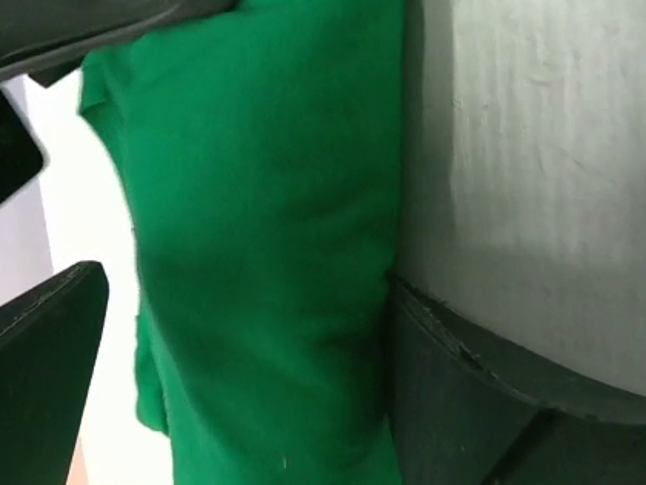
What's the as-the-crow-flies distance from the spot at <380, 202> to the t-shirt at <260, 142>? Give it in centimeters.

Somewhere around 3.0 centimeters.

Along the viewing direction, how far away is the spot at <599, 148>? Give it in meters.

Approximately 0.104 meters.

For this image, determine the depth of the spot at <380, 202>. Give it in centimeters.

Estimated at 13.4 centimeters.

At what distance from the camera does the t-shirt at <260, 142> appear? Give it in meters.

Roughly 0.122 meters from the viewpoint.

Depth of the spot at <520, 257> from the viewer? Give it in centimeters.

12.1 centimeters from the camera.

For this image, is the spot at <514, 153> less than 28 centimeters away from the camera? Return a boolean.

true

